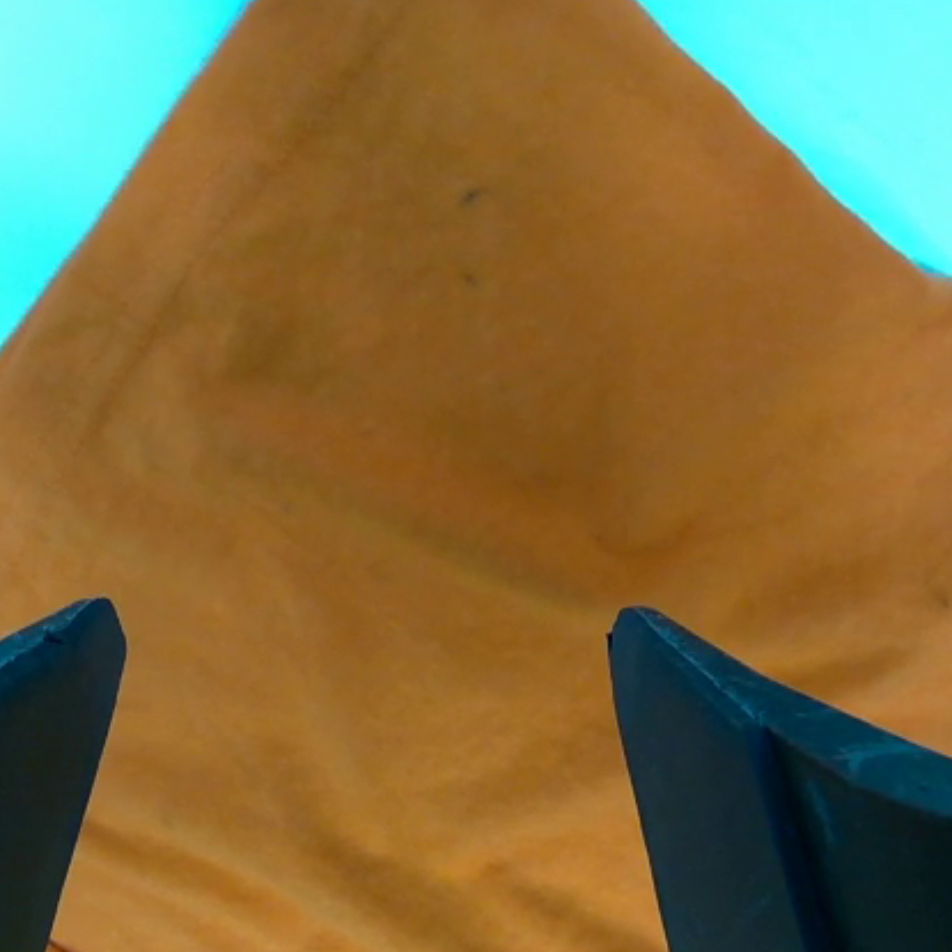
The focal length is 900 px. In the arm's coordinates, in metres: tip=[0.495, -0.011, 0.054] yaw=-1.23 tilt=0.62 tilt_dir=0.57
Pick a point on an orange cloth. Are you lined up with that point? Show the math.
Orange cloth: at (459, 345)
Where the gripper would land if lowered vertically: (394, 564)
Error right in the picture ≈ 0.012 m
Error up in the picture ≈ 0.043 m
Picture right, in the arm's axes = (cos(yaw), sin(yaw)) = (cos(-1.23), sin(-1.23)) = (0.334, -0.942)
Picture up, in the arm's axes = (-sin(yaw), cos(yaw)) = (0.942, 0.334)
Move = error right × picture right + error up × picture up = 0.012 × (0.334, -0.942) + 0.043 × (0.942, 0.334) = (0.045, 0.003) m
Target = tip + move = (0.495, -0.011) + (0.045, 0.003) = (0.540, -0.008) m
Length of the move = √(0.045² + 0.003²) = 0.045 m
Lined up (within 0.02 m)? 0.045 ≥ 0.02, so no
